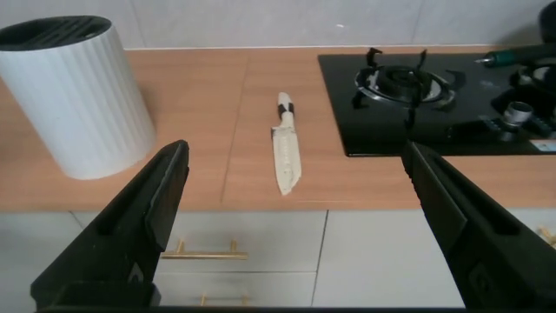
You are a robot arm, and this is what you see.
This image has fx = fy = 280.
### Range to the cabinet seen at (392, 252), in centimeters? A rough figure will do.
About 53 cm.

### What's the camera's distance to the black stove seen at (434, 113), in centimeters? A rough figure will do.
It's 55 cm away.

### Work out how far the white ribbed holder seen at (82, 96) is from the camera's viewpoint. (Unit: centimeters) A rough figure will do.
35 cm, roughly.

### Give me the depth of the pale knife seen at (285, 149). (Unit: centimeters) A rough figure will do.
I'd say 46 cm.

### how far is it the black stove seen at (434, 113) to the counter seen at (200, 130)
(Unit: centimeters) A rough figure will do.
roughly 46 cm

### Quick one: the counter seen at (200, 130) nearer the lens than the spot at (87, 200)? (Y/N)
N

